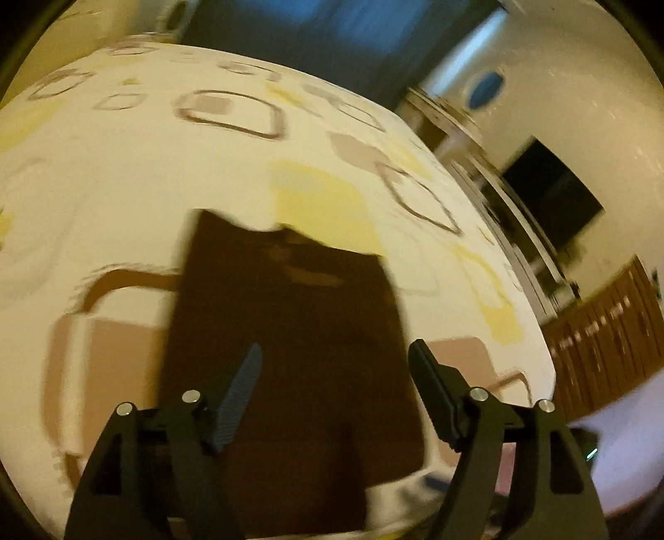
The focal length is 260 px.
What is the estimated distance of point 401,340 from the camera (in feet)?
0.97

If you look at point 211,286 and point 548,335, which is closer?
point 211,286

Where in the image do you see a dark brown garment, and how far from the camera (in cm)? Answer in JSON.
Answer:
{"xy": [286, 332], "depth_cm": 23.3}

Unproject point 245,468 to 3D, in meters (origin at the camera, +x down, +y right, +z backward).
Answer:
(0.143, -0.066, -0.143)

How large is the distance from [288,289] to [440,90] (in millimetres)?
3601

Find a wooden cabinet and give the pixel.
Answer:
[610, 332]

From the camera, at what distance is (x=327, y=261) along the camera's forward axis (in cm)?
31.2

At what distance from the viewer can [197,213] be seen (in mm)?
262

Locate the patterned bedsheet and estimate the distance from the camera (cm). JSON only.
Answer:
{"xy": [166, 158], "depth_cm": 28.7}

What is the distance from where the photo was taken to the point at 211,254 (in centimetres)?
24.1

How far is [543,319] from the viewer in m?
1.21

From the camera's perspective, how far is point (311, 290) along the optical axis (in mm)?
277

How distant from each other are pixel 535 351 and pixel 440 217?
0.47 meters

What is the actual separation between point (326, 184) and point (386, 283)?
0.701ft

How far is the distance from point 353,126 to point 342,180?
43.9cm

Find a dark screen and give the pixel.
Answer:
(552,191)

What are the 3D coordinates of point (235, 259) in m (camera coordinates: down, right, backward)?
(-0.018, -0.101, -0.251)

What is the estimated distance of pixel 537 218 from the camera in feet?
4.59

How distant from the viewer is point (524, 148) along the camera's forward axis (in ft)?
4.84

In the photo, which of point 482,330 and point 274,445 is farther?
point 482,330

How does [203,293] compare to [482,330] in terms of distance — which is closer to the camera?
[203,293]
